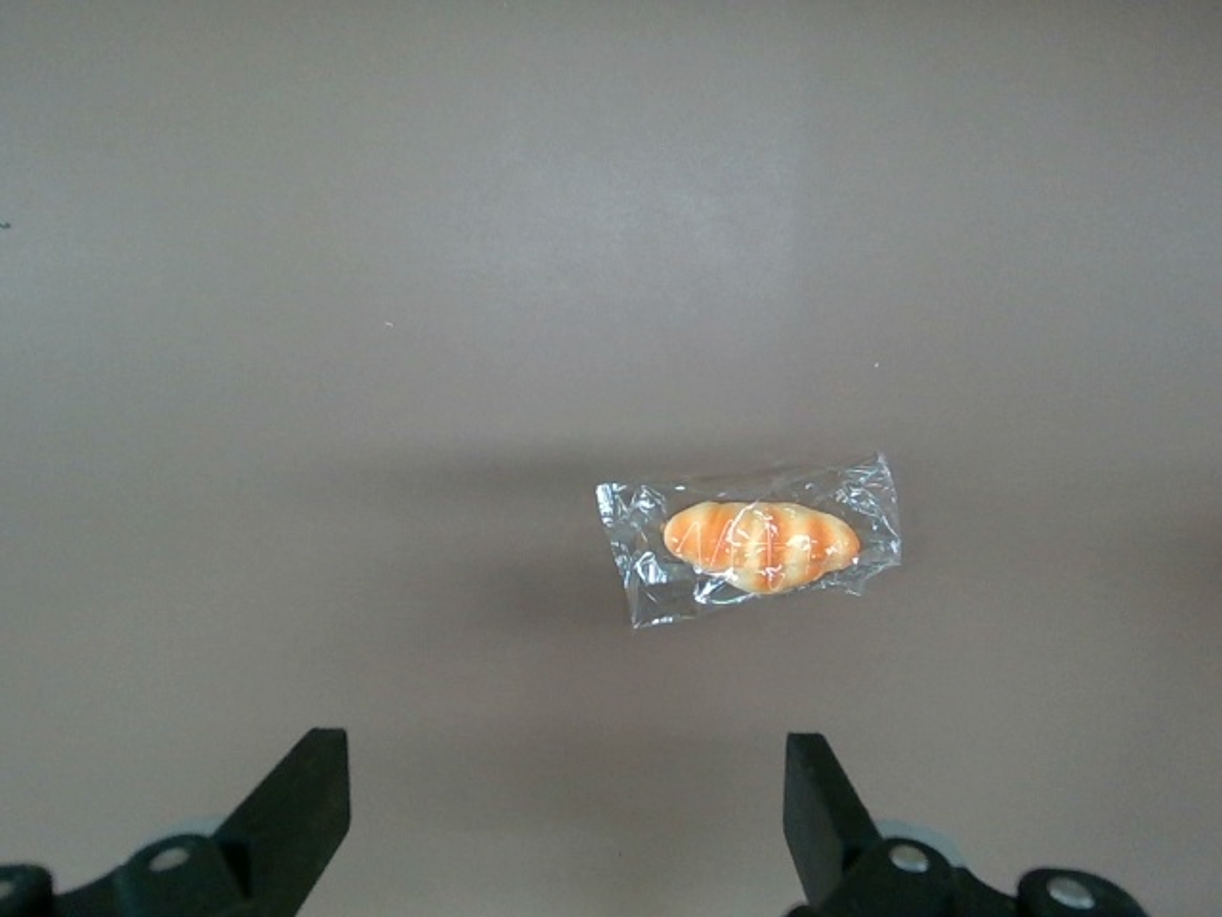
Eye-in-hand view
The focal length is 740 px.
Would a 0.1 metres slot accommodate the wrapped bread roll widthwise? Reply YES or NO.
YES
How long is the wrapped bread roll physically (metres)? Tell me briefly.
I'd say 0.131 metres.
